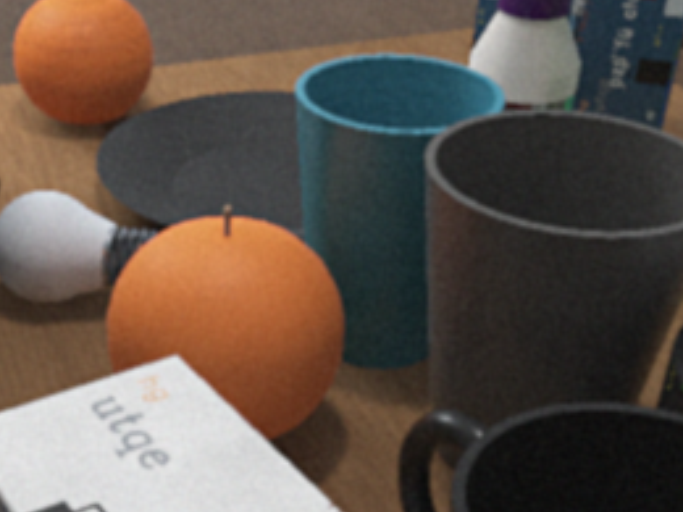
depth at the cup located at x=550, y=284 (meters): 0.378
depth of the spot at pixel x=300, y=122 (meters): 0.458
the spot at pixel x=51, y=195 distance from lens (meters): 0.506
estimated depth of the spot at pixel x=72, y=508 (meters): 0.269
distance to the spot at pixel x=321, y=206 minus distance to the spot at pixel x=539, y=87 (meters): -0.092
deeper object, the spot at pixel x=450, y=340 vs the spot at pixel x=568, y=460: spot at pixel x=450, y=340
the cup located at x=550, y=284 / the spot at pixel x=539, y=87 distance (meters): 0.196
